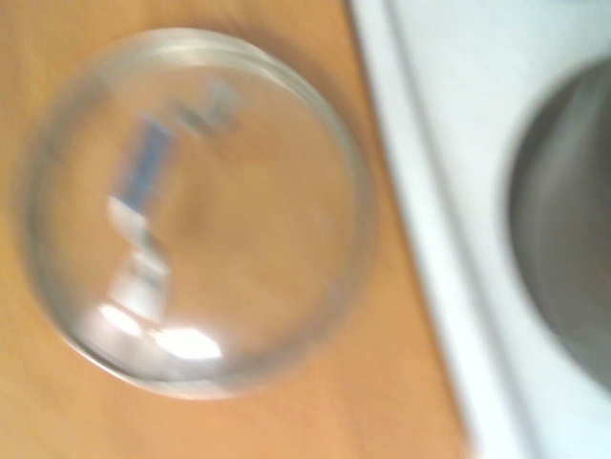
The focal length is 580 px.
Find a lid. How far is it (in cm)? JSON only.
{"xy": [200, 217], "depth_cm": 28.8}
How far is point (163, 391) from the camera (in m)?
0.271
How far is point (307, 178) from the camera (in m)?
0.290
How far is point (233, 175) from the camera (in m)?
0.292
